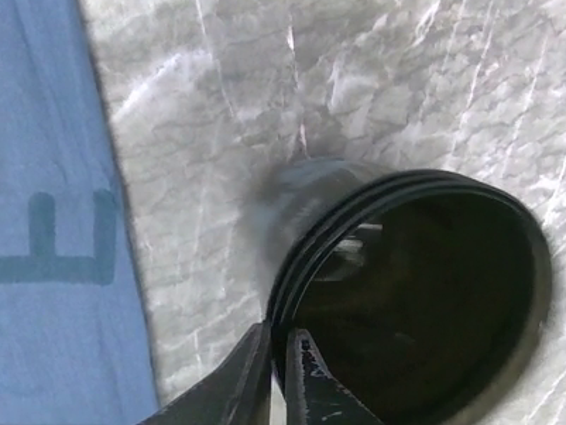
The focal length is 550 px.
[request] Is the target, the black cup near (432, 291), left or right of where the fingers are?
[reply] right
